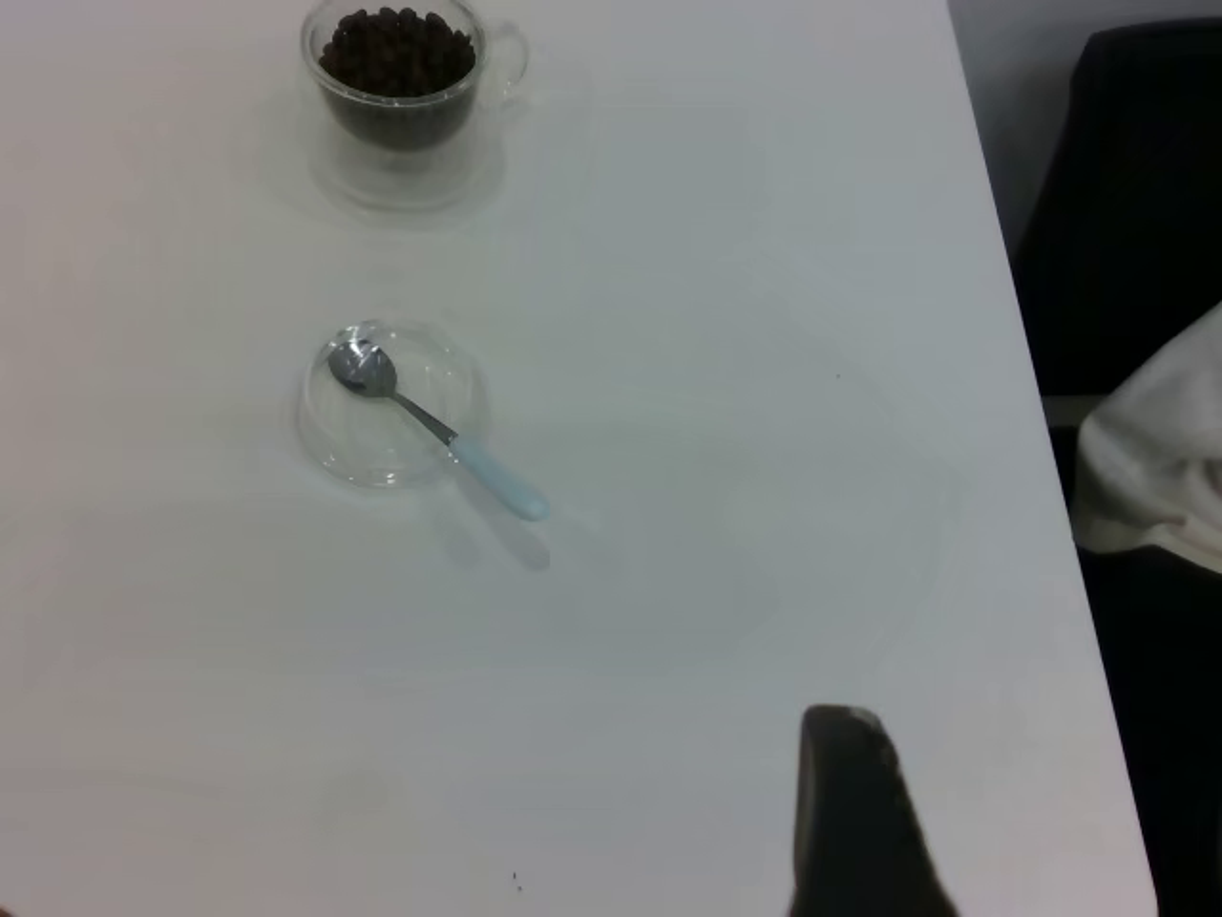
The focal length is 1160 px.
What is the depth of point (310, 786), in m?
0.446
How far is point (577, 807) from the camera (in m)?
0.452
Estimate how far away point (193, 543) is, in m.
0.492
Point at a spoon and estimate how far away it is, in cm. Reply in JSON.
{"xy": [363, 367], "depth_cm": 53.5}
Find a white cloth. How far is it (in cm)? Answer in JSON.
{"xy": [1148, 488], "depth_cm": 73.7}
